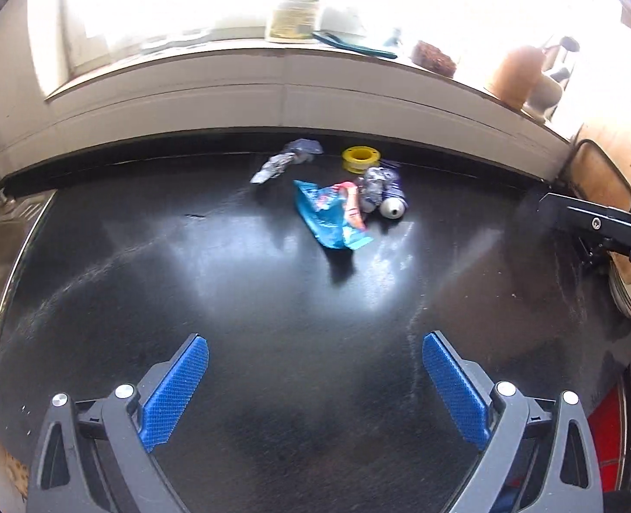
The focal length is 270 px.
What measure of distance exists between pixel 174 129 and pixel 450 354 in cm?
46.2

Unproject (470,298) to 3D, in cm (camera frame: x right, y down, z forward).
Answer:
(19.5, 5.2, 29.2)

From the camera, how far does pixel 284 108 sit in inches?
14.23

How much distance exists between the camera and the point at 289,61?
0.979 feet

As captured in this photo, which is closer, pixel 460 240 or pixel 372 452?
pixel 372 452

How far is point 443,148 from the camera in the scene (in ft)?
1.396

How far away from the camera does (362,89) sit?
0.341 meters

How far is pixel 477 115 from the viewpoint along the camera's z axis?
364 mm

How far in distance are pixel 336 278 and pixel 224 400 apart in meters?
0.168

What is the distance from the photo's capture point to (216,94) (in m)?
0.325

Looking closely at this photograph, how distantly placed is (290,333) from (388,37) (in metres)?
0.430

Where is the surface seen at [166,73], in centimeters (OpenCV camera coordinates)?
(-21.7, -26.9, 27.7)

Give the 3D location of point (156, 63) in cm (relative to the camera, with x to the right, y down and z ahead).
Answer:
(-22.8, -28.0, 25.8)

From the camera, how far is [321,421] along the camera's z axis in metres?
0.200

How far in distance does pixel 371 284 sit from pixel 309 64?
1.011ft

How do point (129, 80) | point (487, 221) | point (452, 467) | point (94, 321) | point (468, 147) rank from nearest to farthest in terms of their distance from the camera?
point (452, 467) → point (94, 321) → point (129, 80) → point (487, 221) → point (468, 147)

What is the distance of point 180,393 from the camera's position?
0.270 ft

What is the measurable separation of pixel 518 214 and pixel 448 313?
1.109 ft

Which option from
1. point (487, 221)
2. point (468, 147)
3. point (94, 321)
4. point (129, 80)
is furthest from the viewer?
point (468, 147)

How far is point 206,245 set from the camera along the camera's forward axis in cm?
29.0

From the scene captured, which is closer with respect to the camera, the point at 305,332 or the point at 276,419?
the point at 276,419

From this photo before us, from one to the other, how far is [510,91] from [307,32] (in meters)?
0.360
